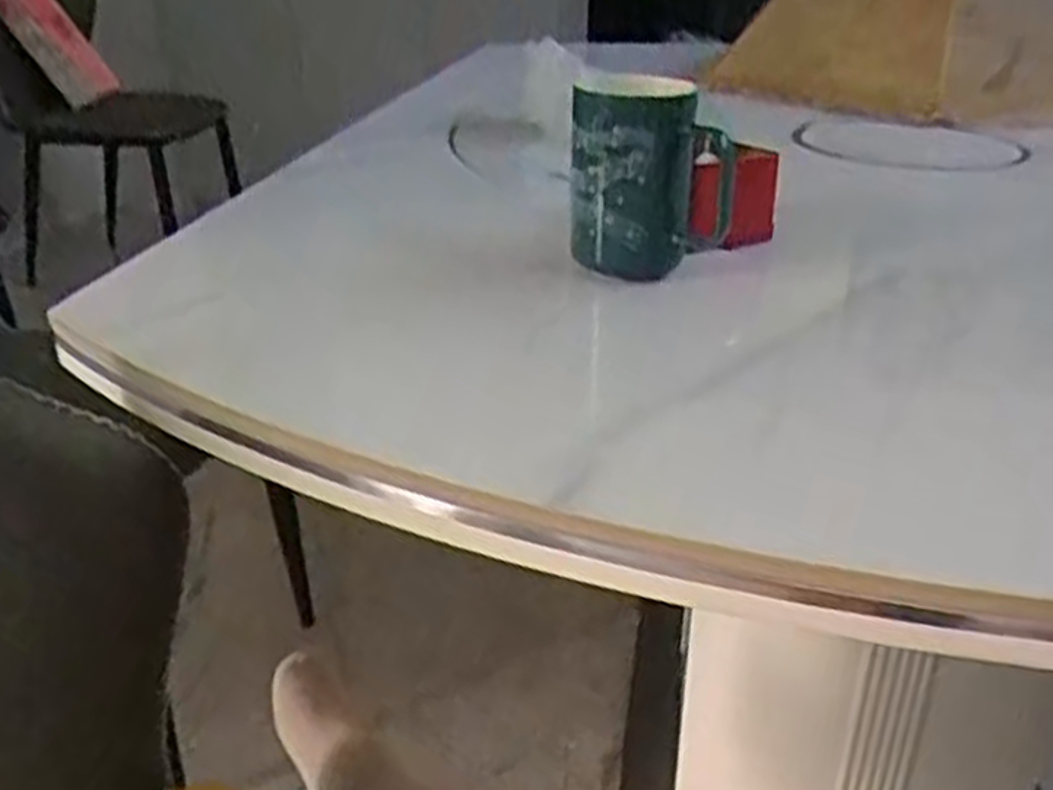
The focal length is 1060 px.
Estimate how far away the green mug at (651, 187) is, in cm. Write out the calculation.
Opposite edges: (653, 75), (653, 282)
Physical size ≈ 13.7 cm
Size in pixels = 282 − 75 = 207 px
Depth = focal length × physical size / size in pixels = 1060 × 13.7 / 207 = 70.2 cm
